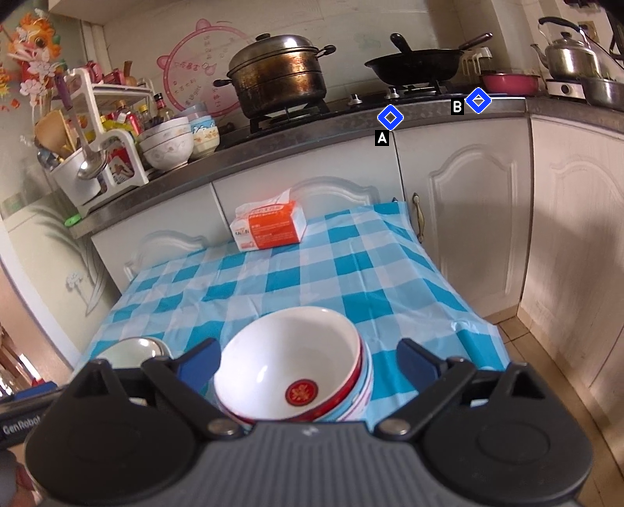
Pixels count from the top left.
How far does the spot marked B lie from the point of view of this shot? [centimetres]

48.7 cm

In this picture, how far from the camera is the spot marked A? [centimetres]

50.7 cm

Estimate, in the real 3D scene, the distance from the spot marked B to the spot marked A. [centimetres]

22.9 cm

